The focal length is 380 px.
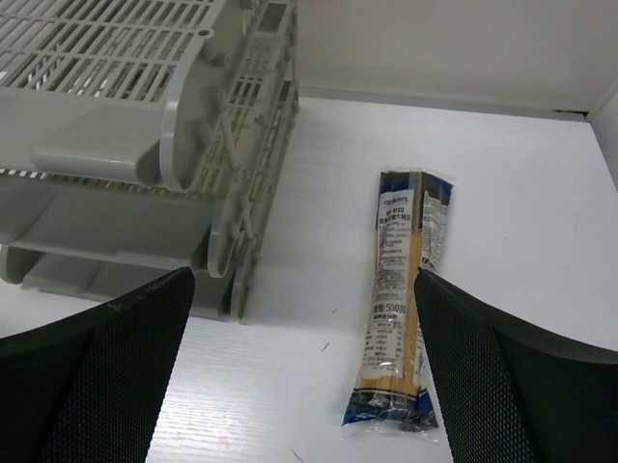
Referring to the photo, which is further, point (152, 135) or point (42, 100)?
point (42, 100)

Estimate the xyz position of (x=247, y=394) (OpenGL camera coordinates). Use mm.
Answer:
(-64, -150, -343)

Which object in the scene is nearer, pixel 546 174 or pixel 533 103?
pixel 546 174

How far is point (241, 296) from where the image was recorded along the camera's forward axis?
374mm

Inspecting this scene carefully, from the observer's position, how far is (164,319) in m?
0.122

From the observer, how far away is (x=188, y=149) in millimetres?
196

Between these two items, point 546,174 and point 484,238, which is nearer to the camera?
point 484,238

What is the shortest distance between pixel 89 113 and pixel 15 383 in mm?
195

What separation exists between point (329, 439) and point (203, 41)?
31.6cm

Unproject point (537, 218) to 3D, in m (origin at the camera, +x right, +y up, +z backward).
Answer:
(0.265, 0.012, -0.454)

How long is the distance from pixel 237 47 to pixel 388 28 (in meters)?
0.319

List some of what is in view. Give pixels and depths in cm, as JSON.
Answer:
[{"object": "shelf", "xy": [174, 120], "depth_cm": 17.4}]

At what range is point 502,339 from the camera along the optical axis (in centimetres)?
8.0

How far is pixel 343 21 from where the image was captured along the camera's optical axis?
0.493 meters

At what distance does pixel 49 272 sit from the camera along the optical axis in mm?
381

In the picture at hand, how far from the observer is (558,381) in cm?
6.0

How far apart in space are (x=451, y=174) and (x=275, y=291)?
270mm

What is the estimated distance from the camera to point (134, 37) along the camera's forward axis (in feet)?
0.896
